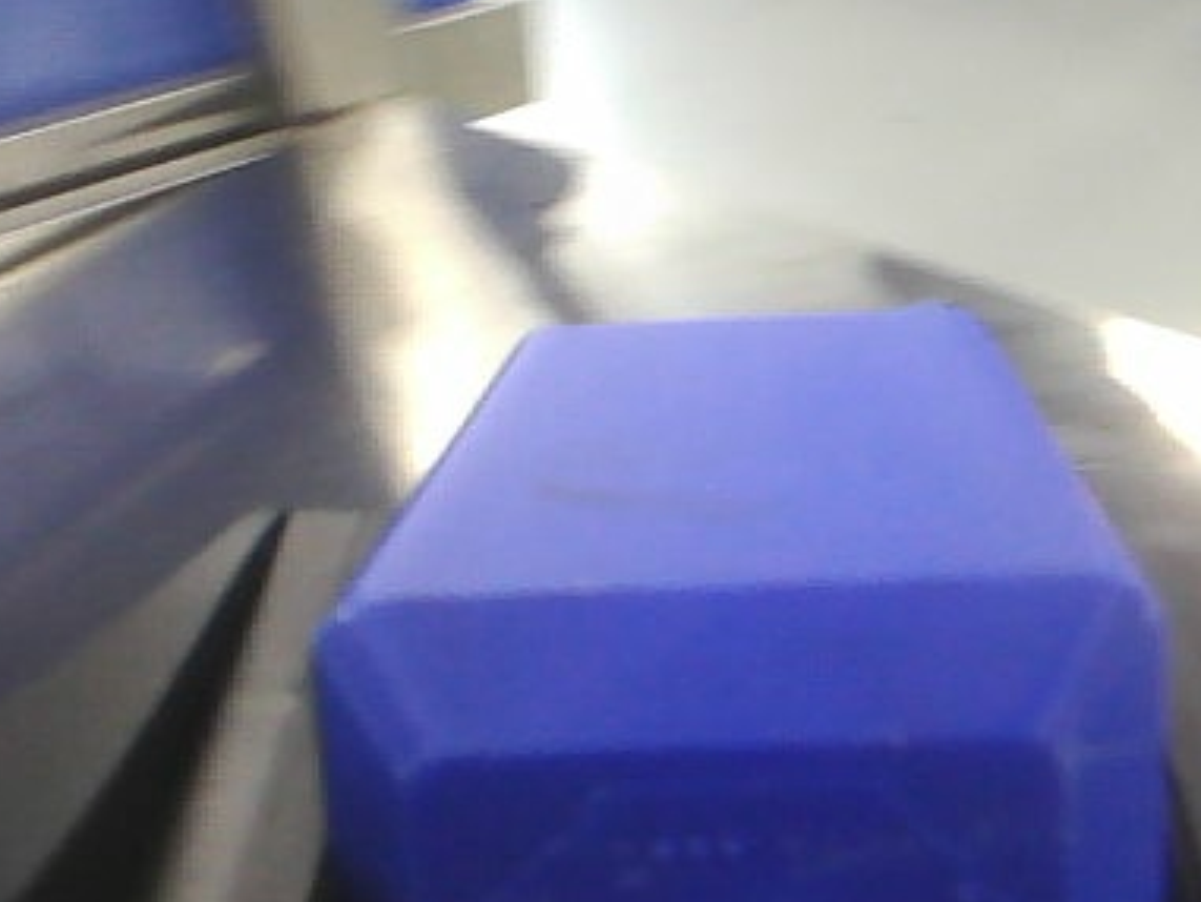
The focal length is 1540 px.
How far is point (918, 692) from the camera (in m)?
0.075
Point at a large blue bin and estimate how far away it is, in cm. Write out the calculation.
Location: (739, 676)
Opposite edges: (323, 719), (1161, 719)
Size in the image = 1161 - 323 = 838 px
True size: about 4.3 cm
Depth = focal length * true size / size in the image = 1540 * 4.3 / 838 = 7.9 cm
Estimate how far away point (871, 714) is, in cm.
7.5
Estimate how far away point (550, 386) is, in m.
0.108
